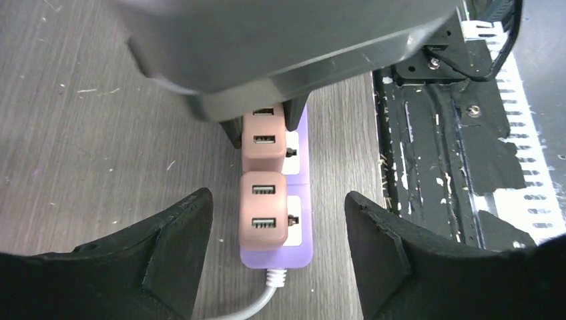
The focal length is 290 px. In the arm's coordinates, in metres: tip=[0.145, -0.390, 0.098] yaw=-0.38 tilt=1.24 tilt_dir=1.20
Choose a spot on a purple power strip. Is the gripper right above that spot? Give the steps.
Purple power strip: at (292, 257)
Where the gripper would land: (278, 198)
Gap right in the picture ≈ 0.007 m
Gap up in the picture ≈ -0.027 m
Picture right, in the arm's axes = (cos(yaw), sin(yaw)) = (cos(-0.38), sin(-0.38)) = (0.929, -0.371)
Picture up, in the arm's axes = (-sin(yaw), cos(yaw)) = (0.371, 0.929)
Move = gap right · picture right + gap up · picture up = 0.007 · (0.929, -0.371) + (-0.027) · (0.371, 0.929) = (-0.004, -0.028) m
New position = tip + move = (0.145, -0.390) + (-0.004, -0.028) = (0.141, -0.418) m
Distance to move = √((-0.004)² + (-0.028)²) = 0.028 m
Lined up (within 0.02 m)? 0.028 ≥ 0.02, so no
